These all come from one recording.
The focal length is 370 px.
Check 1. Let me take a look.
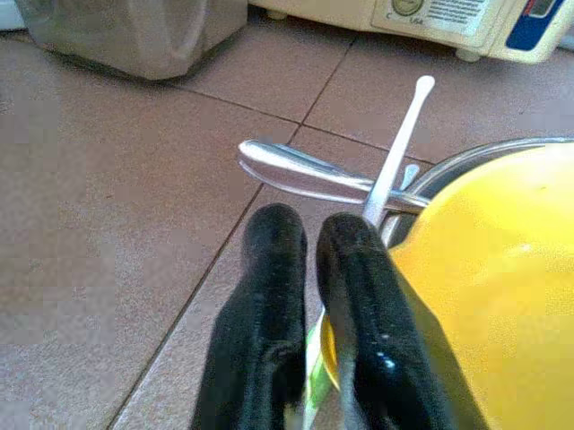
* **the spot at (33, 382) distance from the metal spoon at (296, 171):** 117 mm
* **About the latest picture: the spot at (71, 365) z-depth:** 128 mm
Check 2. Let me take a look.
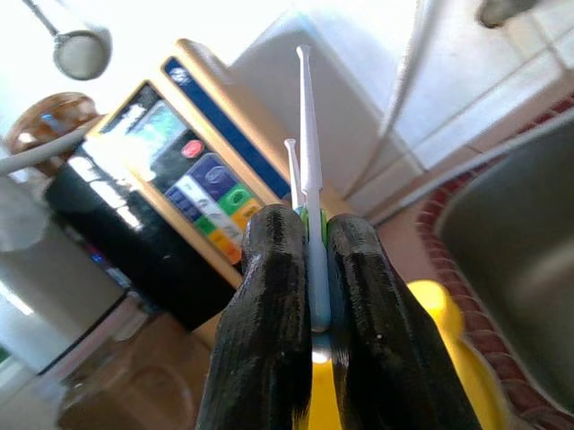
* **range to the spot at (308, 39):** 462 mm
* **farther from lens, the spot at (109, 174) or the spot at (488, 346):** the spot at (109, 174)
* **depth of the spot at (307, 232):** 98 mm
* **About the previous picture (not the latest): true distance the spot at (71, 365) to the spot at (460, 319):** 149 mm
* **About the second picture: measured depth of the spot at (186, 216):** 370 mm
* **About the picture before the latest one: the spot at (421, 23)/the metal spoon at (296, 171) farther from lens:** the spot at (421, 23)
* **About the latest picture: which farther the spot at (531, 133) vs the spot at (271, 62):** the spot at (271, 62)
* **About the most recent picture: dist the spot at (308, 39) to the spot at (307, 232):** 430 mm
